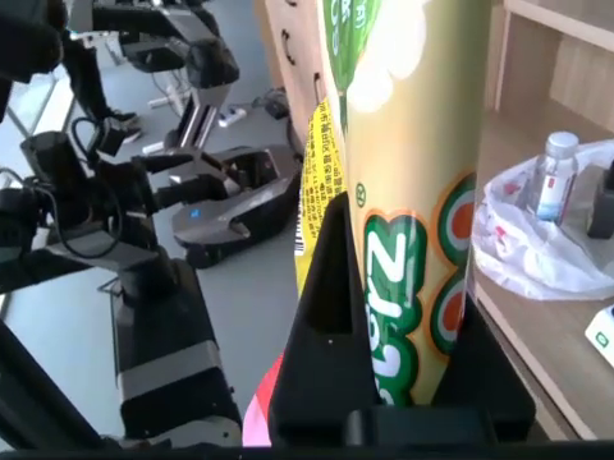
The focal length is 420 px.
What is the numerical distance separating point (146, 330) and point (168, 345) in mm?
48

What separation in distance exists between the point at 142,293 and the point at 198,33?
0.834 meters

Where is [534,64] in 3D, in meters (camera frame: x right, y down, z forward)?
(0.520, -0.381, 0.915)

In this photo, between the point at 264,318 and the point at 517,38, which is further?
the point at 264,318

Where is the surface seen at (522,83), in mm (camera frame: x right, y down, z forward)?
(507, -346, 942)

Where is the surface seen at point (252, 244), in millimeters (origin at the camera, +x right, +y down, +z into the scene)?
(-231, 62, 1788)

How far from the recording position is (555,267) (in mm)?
535

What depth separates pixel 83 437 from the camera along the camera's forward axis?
1.216ft

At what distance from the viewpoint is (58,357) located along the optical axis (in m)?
1.621

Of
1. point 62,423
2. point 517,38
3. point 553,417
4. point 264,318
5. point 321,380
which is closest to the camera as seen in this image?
point 321,380

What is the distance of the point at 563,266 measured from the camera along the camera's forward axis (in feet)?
1.742

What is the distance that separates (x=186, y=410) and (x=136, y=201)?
29.9 centimetres

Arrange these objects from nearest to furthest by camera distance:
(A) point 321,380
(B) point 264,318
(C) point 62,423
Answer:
(A) point 321,380, (C) point 62,423, (B) point 264,318

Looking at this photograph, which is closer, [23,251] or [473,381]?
[473,381]

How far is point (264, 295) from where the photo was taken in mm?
1582

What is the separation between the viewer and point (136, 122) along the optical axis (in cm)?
269.8

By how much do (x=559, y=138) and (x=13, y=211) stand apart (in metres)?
0.723

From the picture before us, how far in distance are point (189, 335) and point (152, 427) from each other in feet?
0.427

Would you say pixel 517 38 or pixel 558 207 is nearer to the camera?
pixel 558 207

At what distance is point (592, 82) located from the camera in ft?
2.724

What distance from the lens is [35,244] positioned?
0.578 m

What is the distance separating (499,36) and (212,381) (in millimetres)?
865

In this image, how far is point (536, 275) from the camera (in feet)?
1.813
